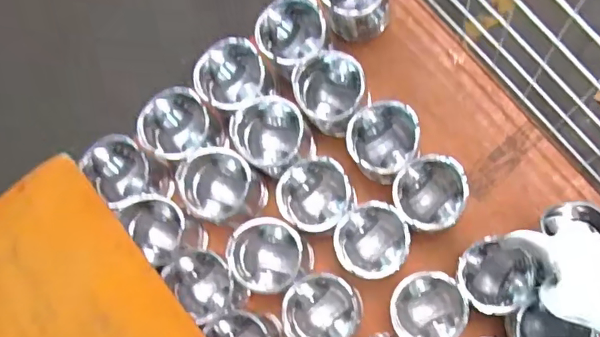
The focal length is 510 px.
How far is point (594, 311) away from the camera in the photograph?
45.0 centimetres

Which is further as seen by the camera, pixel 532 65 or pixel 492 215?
pixel 492 215

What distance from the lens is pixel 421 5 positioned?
72.1 cm

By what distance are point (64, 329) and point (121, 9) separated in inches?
58.90

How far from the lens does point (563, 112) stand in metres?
0.579

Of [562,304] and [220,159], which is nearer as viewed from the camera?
[562,304]

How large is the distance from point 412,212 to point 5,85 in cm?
145.2

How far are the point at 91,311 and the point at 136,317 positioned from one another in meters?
0.056

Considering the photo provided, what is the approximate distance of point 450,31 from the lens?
2.314 ft

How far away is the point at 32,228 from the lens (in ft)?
2.257

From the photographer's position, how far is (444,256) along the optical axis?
2.184ft

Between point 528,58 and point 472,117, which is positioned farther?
point 472,117

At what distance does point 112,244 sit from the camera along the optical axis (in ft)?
2.149

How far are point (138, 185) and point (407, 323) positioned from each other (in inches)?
15.20

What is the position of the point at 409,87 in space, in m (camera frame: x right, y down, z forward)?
(0.159, -0.114, 0.722)

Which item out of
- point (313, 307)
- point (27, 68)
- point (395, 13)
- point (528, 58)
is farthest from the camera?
point (27, 68)

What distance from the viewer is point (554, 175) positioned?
2.121ft

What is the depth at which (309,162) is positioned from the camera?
2.175 feet

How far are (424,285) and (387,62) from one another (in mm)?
330

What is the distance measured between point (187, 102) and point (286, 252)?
0.244 m

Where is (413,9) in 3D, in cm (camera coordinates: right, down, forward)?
(16.4, -22.5, 72.8)

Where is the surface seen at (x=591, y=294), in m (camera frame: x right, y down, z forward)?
(0.290, 0.124, 0.459)

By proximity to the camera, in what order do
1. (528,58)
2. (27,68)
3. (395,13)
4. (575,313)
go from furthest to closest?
(27,68) > (395,13) > (528,58) > (575,313)
